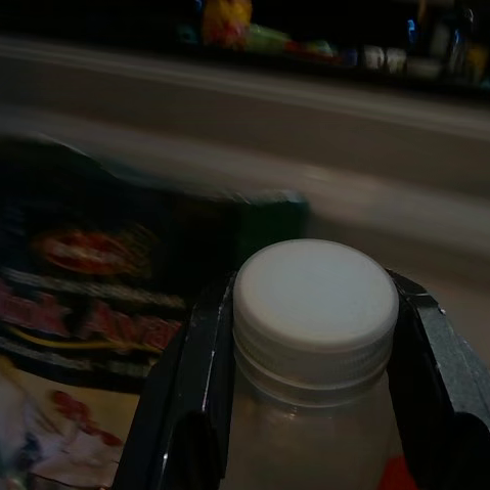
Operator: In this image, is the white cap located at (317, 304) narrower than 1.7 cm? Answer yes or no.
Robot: no
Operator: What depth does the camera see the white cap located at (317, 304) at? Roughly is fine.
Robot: 0.08 m
